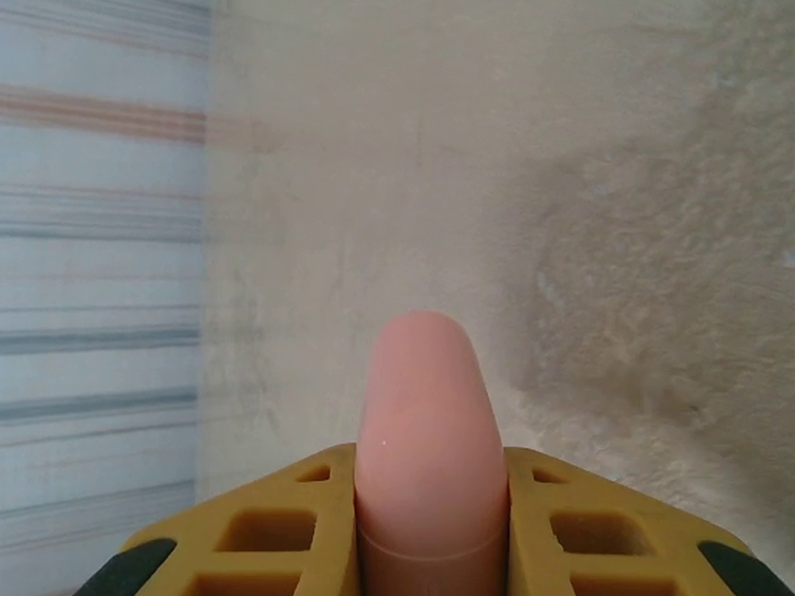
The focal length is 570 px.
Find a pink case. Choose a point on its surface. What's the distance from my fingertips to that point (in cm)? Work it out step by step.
Where the fingertips would meet: pixel (438, 476), depth ≈ 9.4 cm
Pink case: pixel (426, 434), depth ≈ 7.5 cm
Ahead = object depth - fingertip depth = 7.5 - 9.4 = -1.9 cm
Right of the fingertips ≈ -0.2 cm
Down from the fingertips ≈ -1.2 cm
Total distance = √(ahead² + right² + down²) = √((-1.9)² + (-0.2)² + (-1.2)²) = 2.3 cm
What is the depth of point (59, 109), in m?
0.53
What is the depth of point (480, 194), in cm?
15.5
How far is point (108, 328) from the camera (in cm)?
58.8
